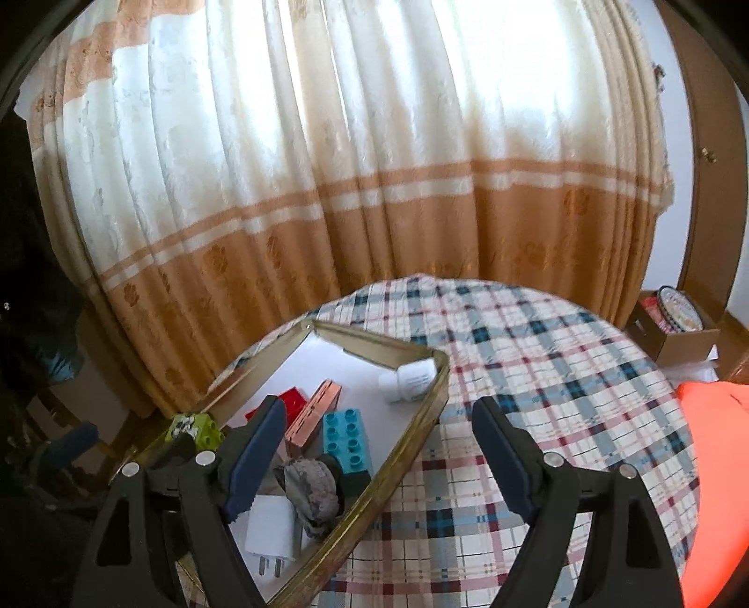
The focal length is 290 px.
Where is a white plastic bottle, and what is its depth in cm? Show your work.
Pixel: (409, 380)
Edges: (404, 364), (414, 400)
Apparent size = √((414 − 404)² + (400 − 364)²) = 37 px
Physical size ≈ 3.6 cm
Depth = focal length × physical size / apparent size = 290 × 3.6 / 37 = 28.2 cm
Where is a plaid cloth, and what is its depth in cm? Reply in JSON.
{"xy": [568, 379], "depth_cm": 25.9}
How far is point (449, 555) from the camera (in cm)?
15.2
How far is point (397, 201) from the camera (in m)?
0.544
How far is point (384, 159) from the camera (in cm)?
50.1
